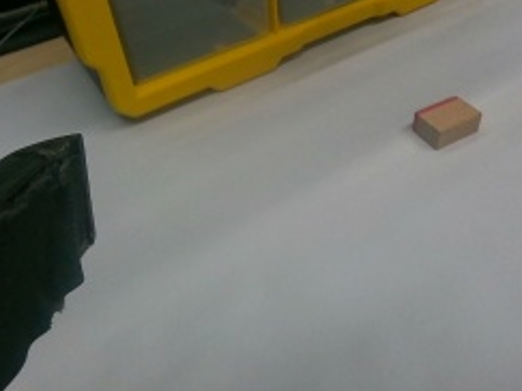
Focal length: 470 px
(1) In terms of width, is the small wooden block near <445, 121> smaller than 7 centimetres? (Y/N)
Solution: Y.
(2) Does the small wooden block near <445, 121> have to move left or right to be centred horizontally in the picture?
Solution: left
